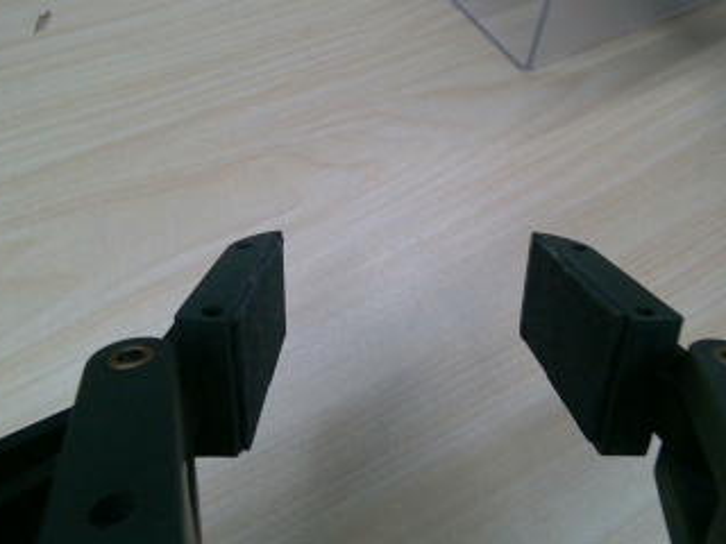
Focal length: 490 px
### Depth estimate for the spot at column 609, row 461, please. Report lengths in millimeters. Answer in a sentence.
The spot at column 609, row 461 lies at roughly 124 millimeters from the camera.

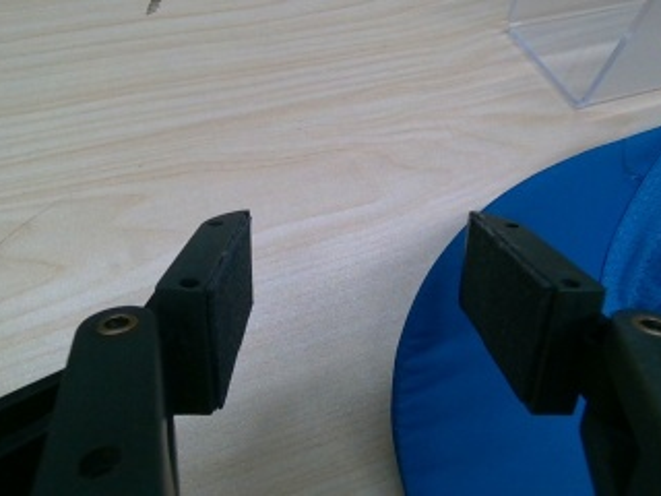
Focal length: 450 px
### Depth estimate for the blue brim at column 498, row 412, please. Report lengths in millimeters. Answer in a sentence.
The blue brim at column 498, row 412 lies at roughly 110 millimeters from the camera.

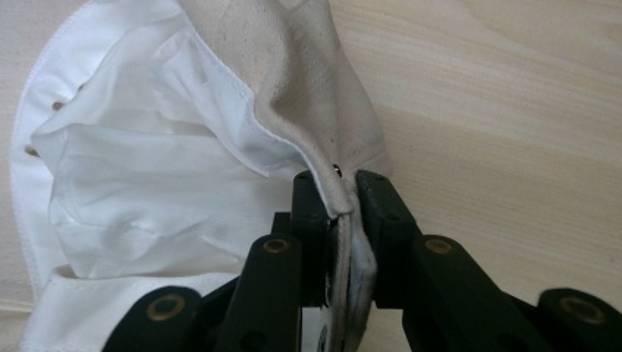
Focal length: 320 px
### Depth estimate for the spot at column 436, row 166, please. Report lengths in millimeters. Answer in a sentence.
The spot at column 436, row 166 lies at roughly 162 millimeters from the camera.

